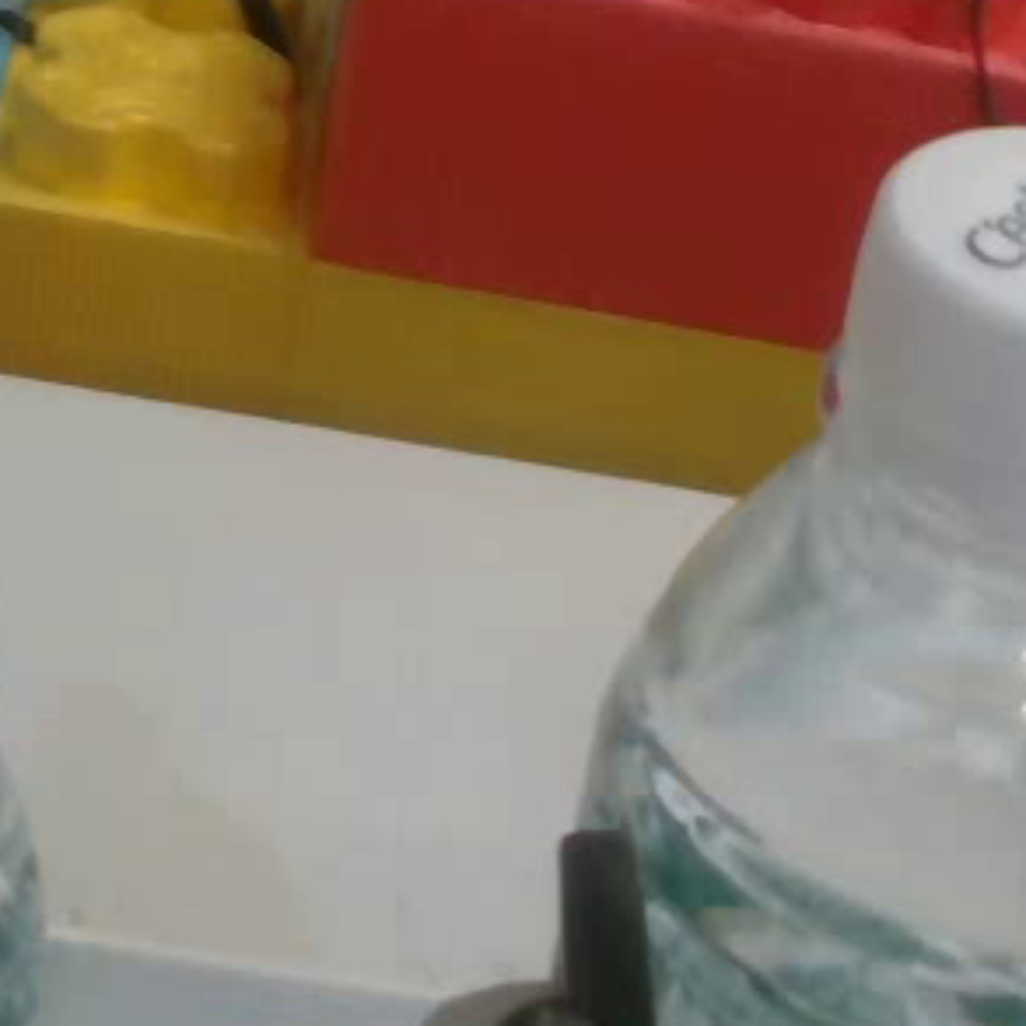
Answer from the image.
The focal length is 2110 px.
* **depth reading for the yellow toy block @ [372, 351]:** 0.97 m
